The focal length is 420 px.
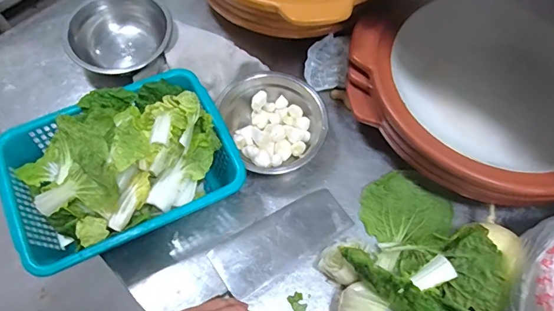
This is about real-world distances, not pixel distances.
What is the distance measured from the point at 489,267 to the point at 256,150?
0.352 meters

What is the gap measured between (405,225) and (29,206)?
52.4 cm

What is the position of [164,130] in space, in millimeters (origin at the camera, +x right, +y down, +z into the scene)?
(-143, -32, 541)

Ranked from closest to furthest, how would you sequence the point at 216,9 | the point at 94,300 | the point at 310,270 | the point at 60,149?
the point at 60,149
the point at 310,270
the point at 216,9
the point at 94,300

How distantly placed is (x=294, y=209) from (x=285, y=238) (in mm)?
49

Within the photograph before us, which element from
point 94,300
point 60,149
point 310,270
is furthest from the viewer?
point 94,300

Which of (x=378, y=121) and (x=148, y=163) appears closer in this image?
(x=148, y=163)

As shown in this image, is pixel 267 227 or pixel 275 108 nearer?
pixel 267 227

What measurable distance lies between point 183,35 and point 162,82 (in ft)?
0.456

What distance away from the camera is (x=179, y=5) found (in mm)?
858

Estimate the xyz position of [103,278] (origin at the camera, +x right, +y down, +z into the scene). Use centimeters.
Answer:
(-59.4, 42.3, 145.4)

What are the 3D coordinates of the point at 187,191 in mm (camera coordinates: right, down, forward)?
(-123, 50, 583)

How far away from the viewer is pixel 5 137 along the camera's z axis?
22.58 inches

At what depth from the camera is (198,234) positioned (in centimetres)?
63.0

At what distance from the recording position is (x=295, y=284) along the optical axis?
596mm

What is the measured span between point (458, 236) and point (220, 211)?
1.088 feet

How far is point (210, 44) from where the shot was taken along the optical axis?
2.397 ft

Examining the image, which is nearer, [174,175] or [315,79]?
[174,175]

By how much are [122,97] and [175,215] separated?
0.649 ft

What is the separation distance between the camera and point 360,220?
0.642 meters

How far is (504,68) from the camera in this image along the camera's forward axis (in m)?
0.696

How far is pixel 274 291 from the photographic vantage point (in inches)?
23.17

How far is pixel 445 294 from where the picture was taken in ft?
1.797
